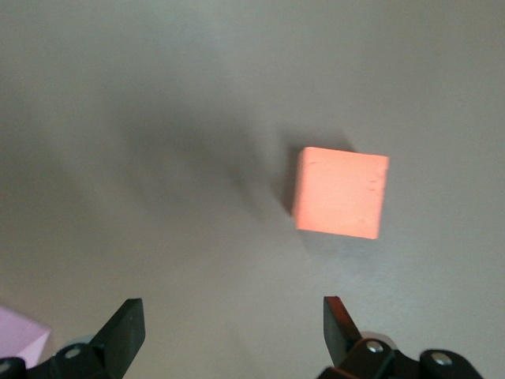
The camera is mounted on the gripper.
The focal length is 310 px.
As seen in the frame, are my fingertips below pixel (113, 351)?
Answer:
No.
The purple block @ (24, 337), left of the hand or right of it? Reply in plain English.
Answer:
The answer is left.
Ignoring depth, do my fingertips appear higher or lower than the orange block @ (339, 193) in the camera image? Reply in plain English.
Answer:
In the camera image, the fingertips appear lower than the orange block @ (339, 193).
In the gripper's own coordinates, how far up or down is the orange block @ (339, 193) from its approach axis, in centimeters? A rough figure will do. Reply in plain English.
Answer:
The gripper should go 5 cm up.
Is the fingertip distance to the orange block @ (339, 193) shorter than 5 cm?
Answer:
No
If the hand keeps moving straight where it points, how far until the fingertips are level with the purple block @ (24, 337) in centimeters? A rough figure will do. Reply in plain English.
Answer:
12 cm in the pointing direction.
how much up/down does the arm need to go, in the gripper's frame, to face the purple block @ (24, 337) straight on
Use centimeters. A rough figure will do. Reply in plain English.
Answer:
Shift 9 cm down to line up.
